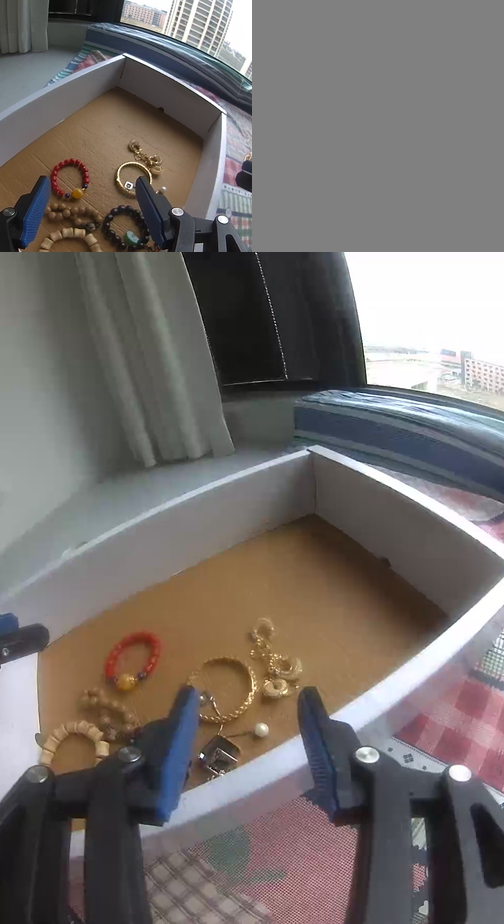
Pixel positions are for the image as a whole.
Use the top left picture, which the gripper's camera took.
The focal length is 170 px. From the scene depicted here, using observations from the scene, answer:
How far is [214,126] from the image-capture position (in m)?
0.37

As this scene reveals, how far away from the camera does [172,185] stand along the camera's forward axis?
0.30 m

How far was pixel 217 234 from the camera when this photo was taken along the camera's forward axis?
6.0cm

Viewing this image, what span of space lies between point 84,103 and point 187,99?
0.26 metres

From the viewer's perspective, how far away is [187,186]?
30.4cm

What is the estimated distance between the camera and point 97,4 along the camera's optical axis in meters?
0.61

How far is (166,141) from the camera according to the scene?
0.38m

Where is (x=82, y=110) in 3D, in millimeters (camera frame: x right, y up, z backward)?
(-98, 36, -369)

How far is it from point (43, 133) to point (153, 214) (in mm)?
276

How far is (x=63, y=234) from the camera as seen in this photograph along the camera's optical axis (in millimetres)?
178

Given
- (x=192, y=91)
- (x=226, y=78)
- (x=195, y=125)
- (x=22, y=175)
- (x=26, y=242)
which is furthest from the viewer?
(x=226, y=78)

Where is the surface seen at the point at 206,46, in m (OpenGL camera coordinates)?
(0.425, 0.394, -0.699)

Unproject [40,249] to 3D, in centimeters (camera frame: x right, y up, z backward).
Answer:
(-10.8, -17.0, -15.7)

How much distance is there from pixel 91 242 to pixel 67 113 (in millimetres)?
251

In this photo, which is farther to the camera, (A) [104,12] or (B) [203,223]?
(A) [104,12]

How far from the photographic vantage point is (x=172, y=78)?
395mm

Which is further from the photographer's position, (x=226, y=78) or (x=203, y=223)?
(x=226, y=78)

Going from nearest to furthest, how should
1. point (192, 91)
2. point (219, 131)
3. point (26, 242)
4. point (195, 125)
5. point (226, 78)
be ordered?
point (26, 242), point (219, 131), point (192, 91), point (195, 125), point (226, 78)

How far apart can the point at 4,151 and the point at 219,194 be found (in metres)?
0.33

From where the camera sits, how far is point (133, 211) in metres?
0.24

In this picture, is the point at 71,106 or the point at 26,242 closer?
the point at 26,242

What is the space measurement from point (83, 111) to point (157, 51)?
417 mm

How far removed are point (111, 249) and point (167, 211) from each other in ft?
0.58
